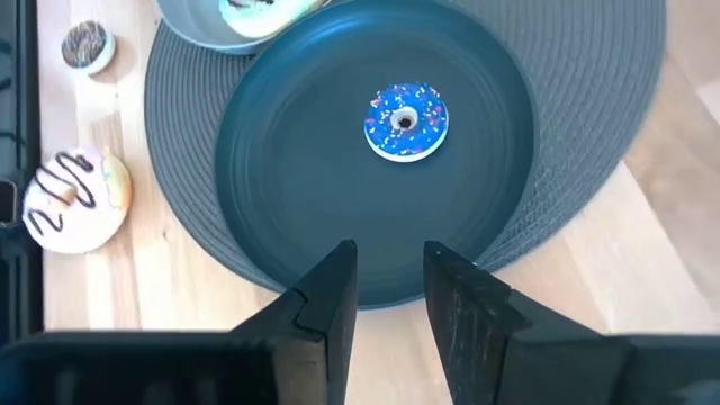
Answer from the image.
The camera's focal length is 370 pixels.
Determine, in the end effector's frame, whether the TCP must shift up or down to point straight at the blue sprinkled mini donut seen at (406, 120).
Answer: Up
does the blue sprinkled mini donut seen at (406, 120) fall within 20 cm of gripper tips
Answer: Yes
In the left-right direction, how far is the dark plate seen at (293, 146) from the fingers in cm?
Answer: 5.7 cm to the left
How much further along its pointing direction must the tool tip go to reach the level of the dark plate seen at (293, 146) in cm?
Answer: ~15.4 cm
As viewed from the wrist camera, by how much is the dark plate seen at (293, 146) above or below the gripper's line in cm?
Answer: 0.3 cm up
